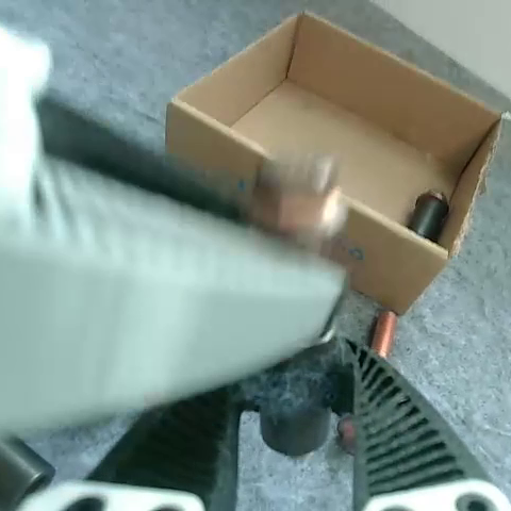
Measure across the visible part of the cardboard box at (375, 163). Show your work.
Physical span ≈ 16.1 cm
Opposite edges: (232, 57), (465, 229)
Span in pixels = √((465 − 232)² + (229 − 57)²) = 290 px
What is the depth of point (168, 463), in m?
0.081
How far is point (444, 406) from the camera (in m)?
0.232
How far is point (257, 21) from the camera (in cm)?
41.3
